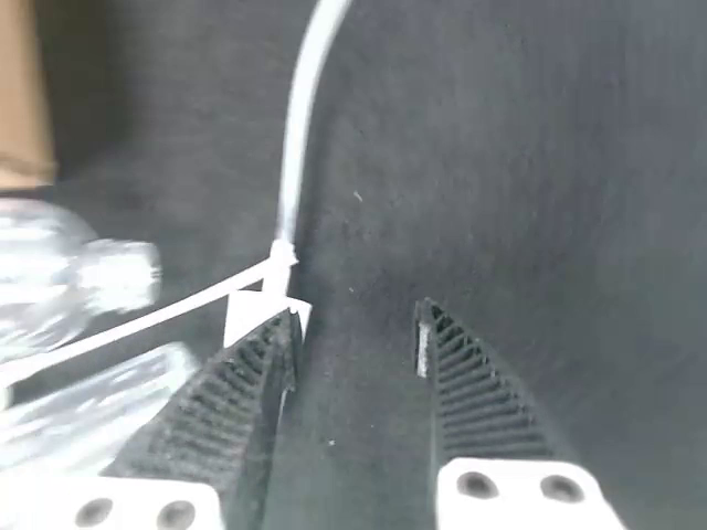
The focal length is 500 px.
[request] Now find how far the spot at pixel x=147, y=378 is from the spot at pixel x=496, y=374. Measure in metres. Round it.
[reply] 0.10 meters.
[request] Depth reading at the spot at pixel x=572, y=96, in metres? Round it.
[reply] 0.17 meters.
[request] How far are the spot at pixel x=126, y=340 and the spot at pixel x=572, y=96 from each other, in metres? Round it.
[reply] 0.17 meters.
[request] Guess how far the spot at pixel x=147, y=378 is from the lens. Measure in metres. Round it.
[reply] 0.15 meters.
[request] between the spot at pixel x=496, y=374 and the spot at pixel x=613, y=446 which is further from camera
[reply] The spot at pixel x=613, y=446.
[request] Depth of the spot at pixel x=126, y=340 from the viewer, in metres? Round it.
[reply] 0.15 meters.
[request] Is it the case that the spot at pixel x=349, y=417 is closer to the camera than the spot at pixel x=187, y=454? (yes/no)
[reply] No.
